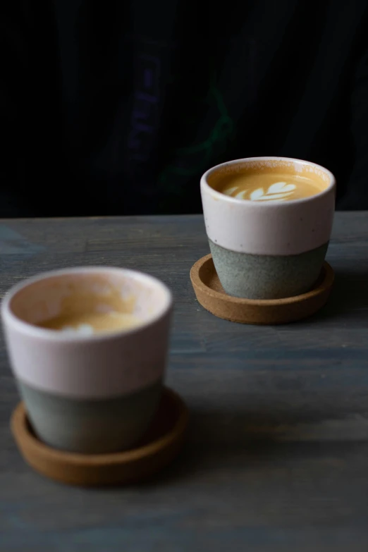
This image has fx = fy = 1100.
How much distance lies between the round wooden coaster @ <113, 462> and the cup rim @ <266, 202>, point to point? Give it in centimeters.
Roughly 21.5 centimeters.

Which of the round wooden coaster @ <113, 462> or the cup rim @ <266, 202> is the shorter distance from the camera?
The closer one is the round wooden coaster.

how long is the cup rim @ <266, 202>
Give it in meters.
I'd put the cup rim @ <266, 202> at 0.087 meters.

